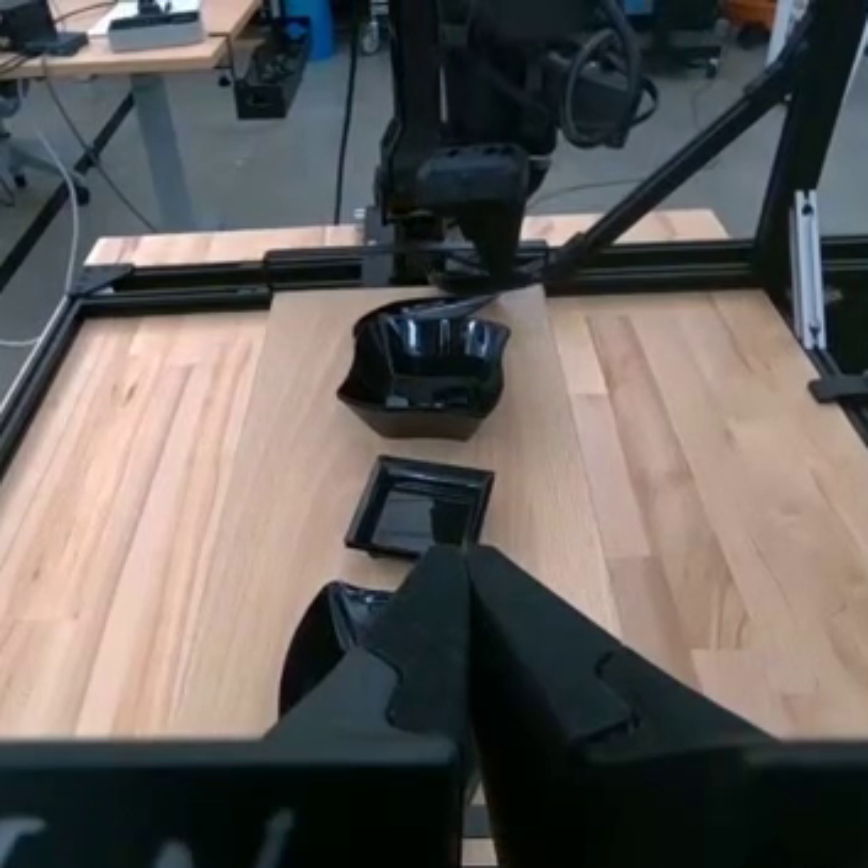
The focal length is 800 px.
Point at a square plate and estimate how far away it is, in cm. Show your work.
Pixel: (424, 500)
Endpoints: (360, 502), (482, 519)
Span in the image = √((482 - 360)² + (519 - 502)²) = 123 px
True span ≈ 6.1 cm
Distance from the camera = focal length · true span / span in the image = 800 · 6.1 / 123 = 39.7 cm
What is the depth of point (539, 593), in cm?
8.9
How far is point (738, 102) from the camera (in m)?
0.71
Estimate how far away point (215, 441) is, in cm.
69.2
